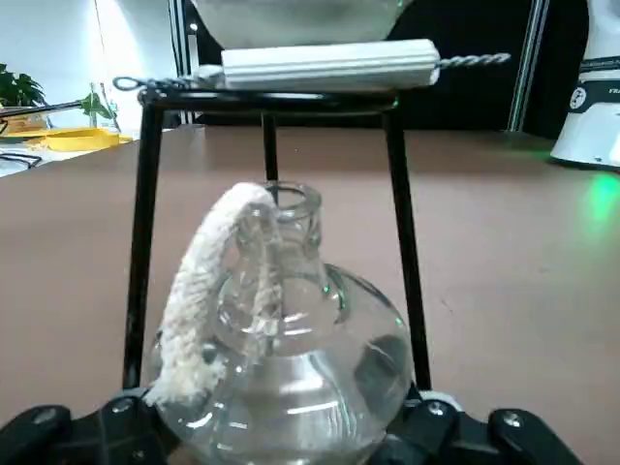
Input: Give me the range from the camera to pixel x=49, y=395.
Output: 16.4 centimeters
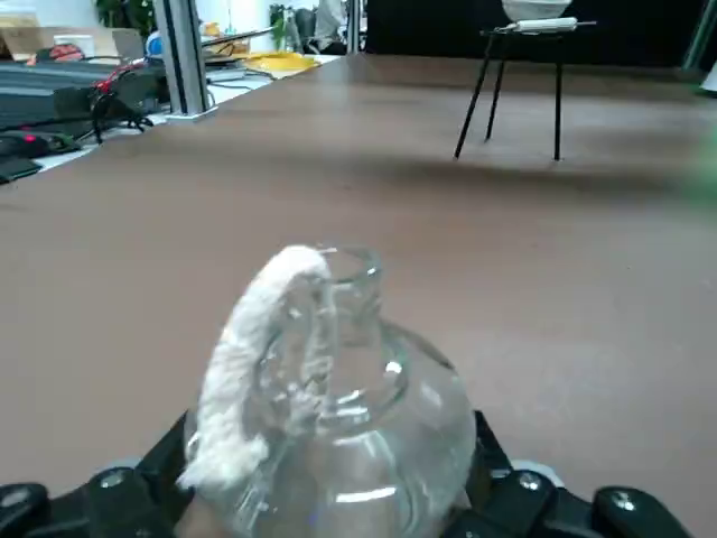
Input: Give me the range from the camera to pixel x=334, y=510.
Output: 10.3 centimeters
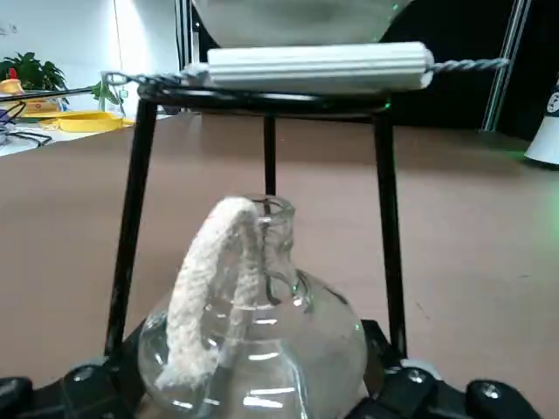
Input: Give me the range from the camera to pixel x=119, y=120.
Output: 90.4 centimeters
